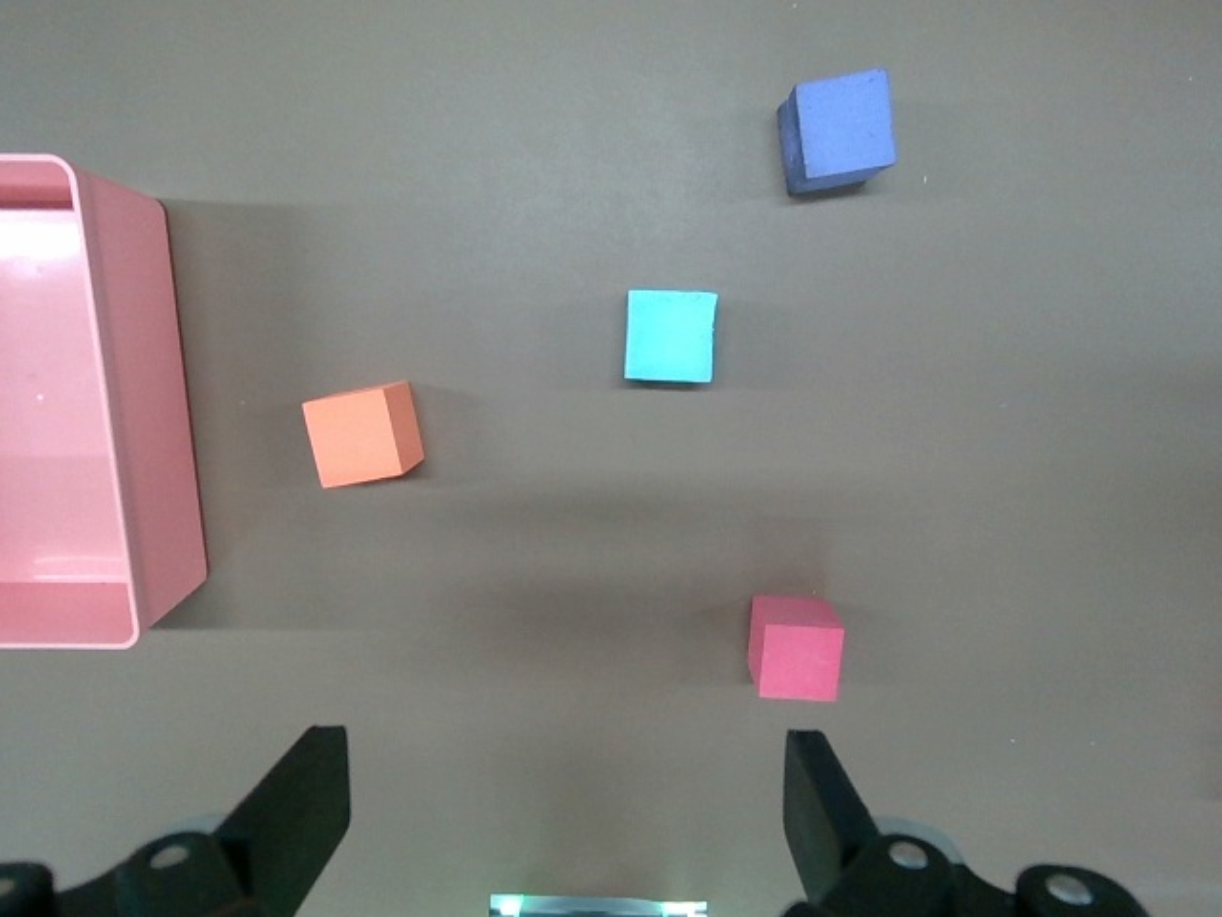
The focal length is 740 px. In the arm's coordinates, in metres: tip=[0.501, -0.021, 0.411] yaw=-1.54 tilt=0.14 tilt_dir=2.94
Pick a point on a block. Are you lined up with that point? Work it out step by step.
Block: at (837, 142)
Spot straight below the gripper: (620, 426)
Gap right in the image ≈ 0.144 m
Gap up in the image ≈ 0.191 m
Image right, in the arm's axes = (cos(yaw), sin(yaw)) = (cos(-1.54), sin(-1.54)) = (0.031, -1.000)
Image up, in the arm's axes = (-sin(yaw), cos(yaw)) = (1.000, 0.031)
Move = gap right × image right + gap up × image up = 0.144 × (0.031, -1.000) + 0.191 × (1.000, 0.031) = (0.195, -0.138) m
New position = tip + move = (0.501, -0.021) + (0.195, -0.138) = (0.696, -0.159) m
Length of the move = √(0.195² + (-0.138)²) = 0.239 m
Lined up (within 0.02 m)? 0.239 ≥ 0.02, so no
